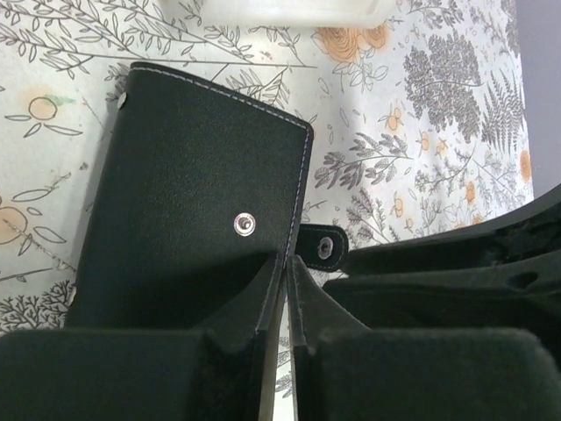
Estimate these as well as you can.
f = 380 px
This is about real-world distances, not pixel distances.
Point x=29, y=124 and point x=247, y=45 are 11cm apart.
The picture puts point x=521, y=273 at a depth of 12cm.
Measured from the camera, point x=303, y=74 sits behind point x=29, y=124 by 9cm.
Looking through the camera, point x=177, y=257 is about 14cm away.
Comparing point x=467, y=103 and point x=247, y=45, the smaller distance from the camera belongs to point x=247, y=45.
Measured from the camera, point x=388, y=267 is 18cm away.
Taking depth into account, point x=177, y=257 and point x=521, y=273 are 12cm apart.
